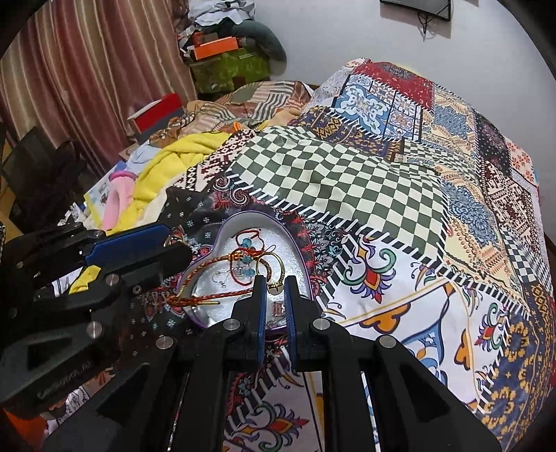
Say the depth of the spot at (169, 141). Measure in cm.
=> 64.9 cm
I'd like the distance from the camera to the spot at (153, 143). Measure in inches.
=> 25.5 in
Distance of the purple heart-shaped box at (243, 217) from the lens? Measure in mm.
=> 175 mm
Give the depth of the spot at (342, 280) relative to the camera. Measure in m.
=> 0.167 m
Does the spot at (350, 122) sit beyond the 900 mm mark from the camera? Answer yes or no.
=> no
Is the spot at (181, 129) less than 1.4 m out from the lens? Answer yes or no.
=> yes
